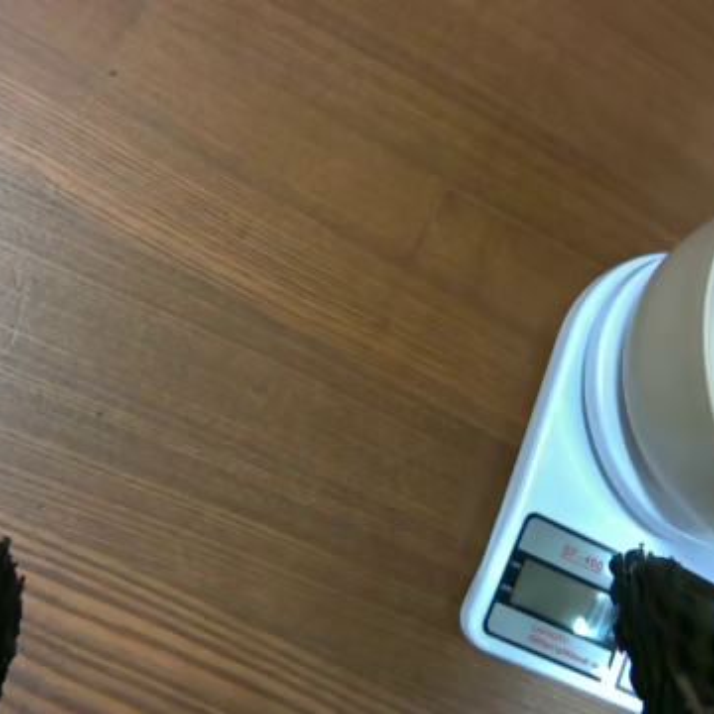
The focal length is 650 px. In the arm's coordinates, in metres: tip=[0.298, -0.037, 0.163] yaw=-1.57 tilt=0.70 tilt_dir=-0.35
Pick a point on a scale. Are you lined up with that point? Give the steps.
Scale: at (590, 508)
Spot straight below the gripper: (206, 520)
Error right in the image ≈ 0.166 m
Error up in the image ≈ 0.006 m
Image right, in the arm's axes = (cos(yaw), sin(yaw)) = (cos(-1.57), sin(-1.57)) = (0.001, -1.000)
Image up, in the arm's axes = (-sin(yaw), cos(yaw)) = (1.000, 0.001)
Move = error right * image right + error up * image up = 0.166 * (0.001, -1.000) + 0.006 * (1.000, 0.001) = (0.006, -0.166) m
Goal = tip + move = (0.298, -0.037) + (0.006, -0.166) = (0.304, -0.203) m
Length of the move = sqrt(0.006^2 + (-0.166)^2) = 0.166 m
Lined up (within 0.02 m)? 0.166 >= 0.02, so no
